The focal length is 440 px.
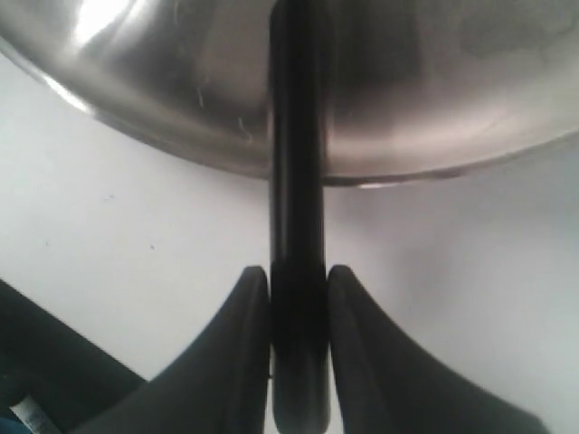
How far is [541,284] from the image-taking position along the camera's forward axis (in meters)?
0.139

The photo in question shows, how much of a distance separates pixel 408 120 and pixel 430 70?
1.5 centimetres

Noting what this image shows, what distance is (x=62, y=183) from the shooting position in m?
0.158

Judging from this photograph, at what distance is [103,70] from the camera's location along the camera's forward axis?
13.7 centimetres

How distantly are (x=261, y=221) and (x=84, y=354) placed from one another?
102 mm

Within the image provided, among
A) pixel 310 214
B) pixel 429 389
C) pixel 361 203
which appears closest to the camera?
pixel 429 389

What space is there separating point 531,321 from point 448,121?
7.0 cm

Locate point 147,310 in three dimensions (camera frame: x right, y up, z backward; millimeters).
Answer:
(-53, -43, -169)

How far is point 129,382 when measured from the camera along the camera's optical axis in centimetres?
18.6

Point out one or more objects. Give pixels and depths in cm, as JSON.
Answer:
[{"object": "knife", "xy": [298, 162], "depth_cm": 11.2}]

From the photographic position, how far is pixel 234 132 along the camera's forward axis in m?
0.138

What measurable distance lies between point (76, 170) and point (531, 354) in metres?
0.164

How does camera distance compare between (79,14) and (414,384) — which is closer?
(414,384)

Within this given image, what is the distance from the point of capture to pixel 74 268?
0.169 metres

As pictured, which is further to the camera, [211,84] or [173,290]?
[173,290]

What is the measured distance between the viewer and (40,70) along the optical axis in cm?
14.4

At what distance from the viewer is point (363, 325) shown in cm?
8.2

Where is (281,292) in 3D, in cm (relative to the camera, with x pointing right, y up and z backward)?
(-0.2, -2.2, -10.2)
